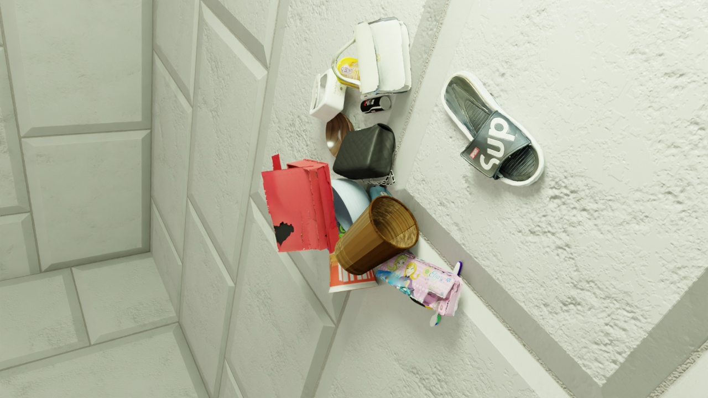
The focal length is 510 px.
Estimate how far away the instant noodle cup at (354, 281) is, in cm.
129.1
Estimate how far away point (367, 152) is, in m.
1.128
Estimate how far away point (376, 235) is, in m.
1.079
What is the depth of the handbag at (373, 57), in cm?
107.4
